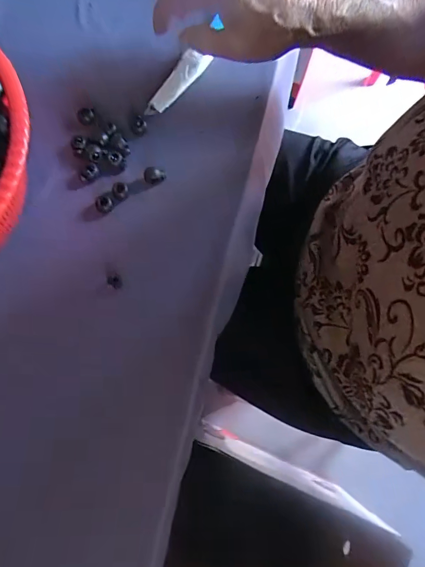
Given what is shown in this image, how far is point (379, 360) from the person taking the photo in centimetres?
22.7

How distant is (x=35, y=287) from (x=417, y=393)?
360 millimetres

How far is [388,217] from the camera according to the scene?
23.1cm

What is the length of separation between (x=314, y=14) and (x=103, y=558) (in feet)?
1.655

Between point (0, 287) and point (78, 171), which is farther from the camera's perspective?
point (0, 287)

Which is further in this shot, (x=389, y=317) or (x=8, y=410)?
(x=8, y=410)

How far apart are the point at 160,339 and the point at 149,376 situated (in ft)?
0.148

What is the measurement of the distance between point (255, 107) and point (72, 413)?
380mm

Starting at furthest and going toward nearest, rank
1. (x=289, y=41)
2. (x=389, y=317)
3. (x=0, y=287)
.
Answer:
1. (x=0, y=287)
2. (x=289, y=41)
3. (x=389, y=317)

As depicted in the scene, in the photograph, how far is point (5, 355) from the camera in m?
0.403

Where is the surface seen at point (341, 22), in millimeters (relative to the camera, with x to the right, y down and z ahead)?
(100, -202, 282)

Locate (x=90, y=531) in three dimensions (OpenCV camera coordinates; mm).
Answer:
(-121, 246, 362)

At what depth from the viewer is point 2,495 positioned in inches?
14.38

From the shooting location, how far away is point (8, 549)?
1.117ft

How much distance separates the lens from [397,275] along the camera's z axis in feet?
0.722

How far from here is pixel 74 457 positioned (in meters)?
0.396

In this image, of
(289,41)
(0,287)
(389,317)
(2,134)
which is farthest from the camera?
(0,287)

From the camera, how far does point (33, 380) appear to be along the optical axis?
40.9 cm

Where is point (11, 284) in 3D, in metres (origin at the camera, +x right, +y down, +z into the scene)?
(-0.212, 0.001, 0.384)

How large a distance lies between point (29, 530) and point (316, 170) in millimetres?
484

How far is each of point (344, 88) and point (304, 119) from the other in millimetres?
110

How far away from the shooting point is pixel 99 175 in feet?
1.070

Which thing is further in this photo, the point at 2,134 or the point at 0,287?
the point at 0,287
